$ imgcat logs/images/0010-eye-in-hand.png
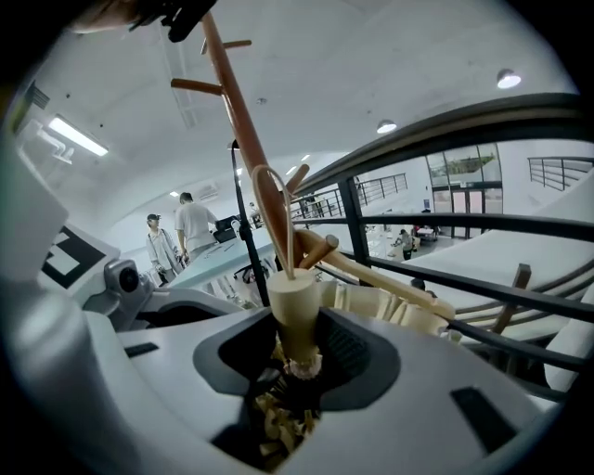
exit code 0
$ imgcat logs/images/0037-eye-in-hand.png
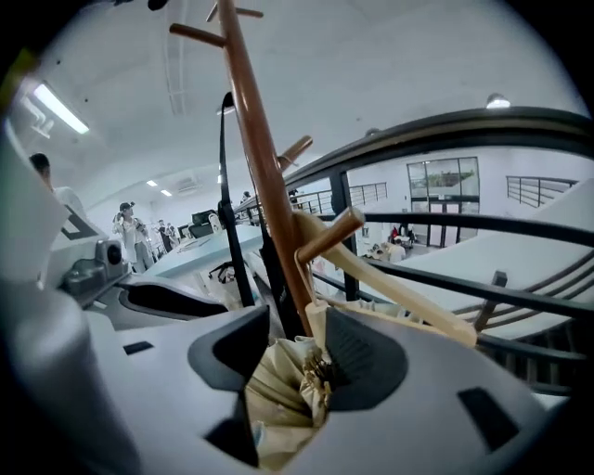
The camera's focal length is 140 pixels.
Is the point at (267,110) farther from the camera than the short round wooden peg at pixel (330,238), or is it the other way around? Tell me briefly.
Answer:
The farther one is the point at (267,110).
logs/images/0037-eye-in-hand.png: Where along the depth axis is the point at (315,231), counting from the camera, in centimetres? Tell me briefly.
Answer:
Estimated at 14.7 centimeters.
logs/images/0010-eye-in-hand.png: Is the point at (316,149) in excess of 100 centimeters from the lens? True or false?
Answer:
true
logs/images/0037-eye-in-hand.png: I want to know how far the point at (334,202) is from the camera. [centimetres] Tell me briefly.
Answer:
Depth: 50.9 centimeters.
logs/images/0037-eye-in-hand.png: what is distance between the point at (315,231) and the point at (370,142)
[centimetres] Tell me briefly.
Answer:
I'd say 33.6 centimeters.
